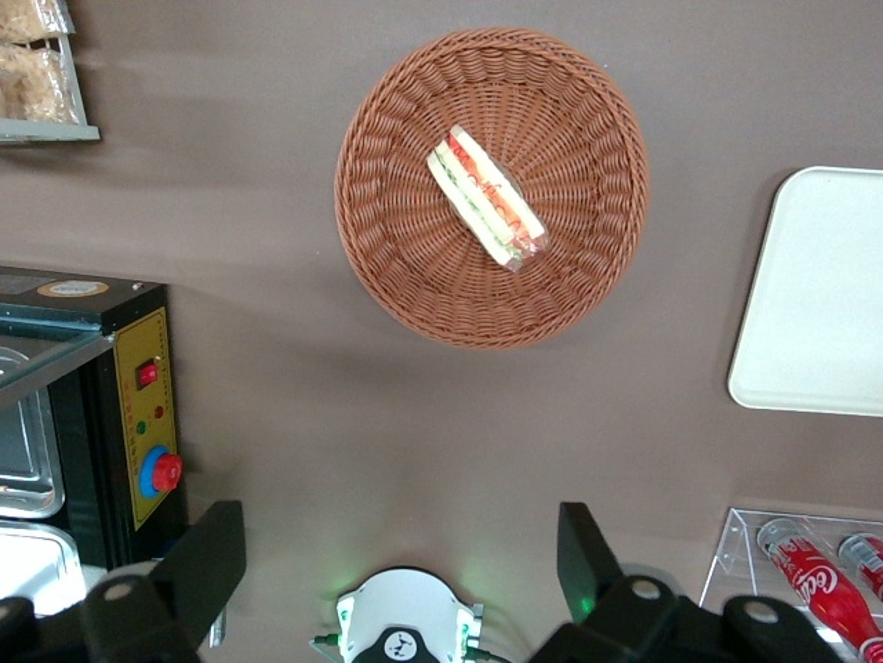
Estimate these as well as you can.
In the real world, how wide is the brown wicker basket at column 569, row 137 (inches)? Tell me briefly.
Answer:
11.3 inches or so.
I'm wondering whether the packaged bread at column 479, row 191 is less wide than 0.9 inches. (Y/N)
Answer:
N
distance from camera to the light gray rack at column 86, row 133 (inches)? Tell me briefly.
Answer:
Close to 20.7 inches.
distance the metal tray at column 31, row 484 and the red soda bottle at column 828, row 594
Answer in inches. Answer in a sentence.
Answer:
That's roughly 33.2 inches.
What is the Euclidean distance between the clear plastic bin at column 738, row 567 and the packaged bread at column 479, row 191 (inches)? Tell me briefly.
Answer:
23.6 inches or so.
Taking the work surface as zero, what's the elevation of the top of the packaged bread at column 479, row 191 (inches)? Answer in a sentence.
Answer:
Its top is 5.2 inches up.
